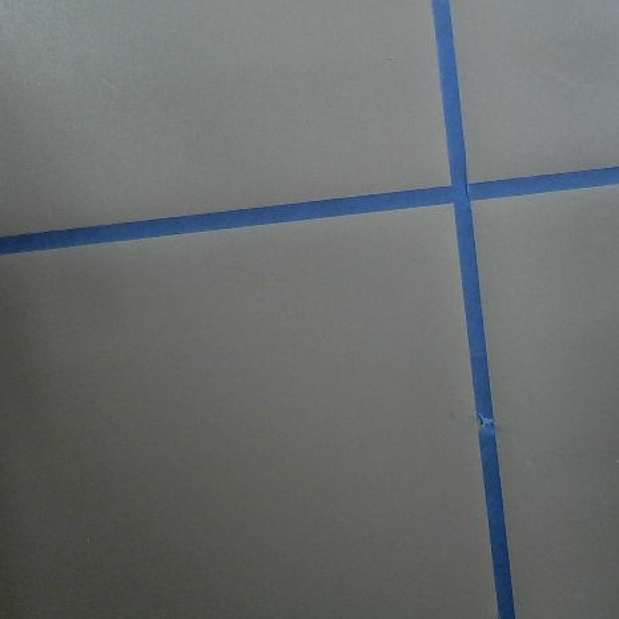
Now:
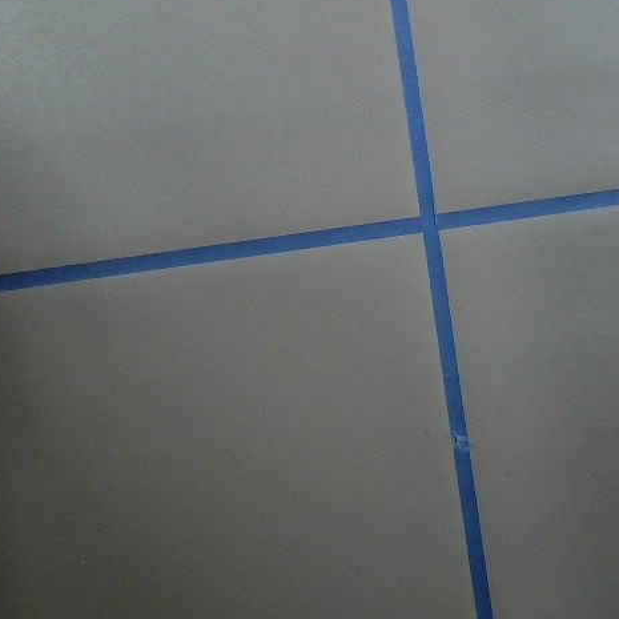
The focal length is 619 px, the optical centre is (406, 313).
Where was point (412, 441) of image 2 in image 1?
[435, 422]
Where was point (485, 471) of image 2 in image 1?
[511, 456]
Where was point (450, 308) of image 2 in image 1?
[480, 284]
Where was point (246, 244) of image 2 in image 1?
[266, 210]
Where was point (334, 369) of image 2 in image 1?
[356, 345]
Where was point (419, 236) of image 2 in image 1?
[450, 206]
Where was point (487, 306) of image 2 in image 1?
[519, 283]
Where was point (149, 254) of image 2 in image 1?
[162, 219]
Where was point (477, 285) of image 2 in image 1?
[509, 260]
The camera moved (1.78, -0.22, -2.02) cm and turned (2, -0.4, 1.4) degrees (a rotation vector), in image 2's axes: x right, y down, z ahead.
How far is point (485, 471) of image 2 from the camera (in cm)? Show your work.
Match in image 1: (511, 456)
Lens distortion: small
With the camera's turn undone = (511, 456) rotated by (-2, 0.4, -1.4) degrees = (520, 476)
Shift in x = 520 − 485 = 35 px
Pixels from centre = 520 − 406 = 114 px
Depth = (focal length × move right − pixels from centre × move ahead) ÷ shift = (619 × 1.78 − 114 × (-2.02)) ÷ 35 = (1101.82 − (-230.28)) ÷ 35 = 1332.1 ÷ 35 = 38.1 cm
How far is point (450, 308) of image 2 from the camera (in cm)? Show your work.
Match in image 1: (480, 284)
Lens distortion: small
With the camera's turn undone = (480, 284) rotated by (-2, 0.4, -1.4) degrees = (484, 304)
Shift in x = 484 − 450 = 34 px
Pixels from centre = 484 − 406 = 78 px
Depth = (focal length × move right − pixels from centre × move ahead) ÷ shift = (619 × 1.78 − 78 × (-2.02)) ÷ 34 = (1101.82 − (-157.56)) ÷ 34 = 1259.38 ÷ 34 = 37.0 cm
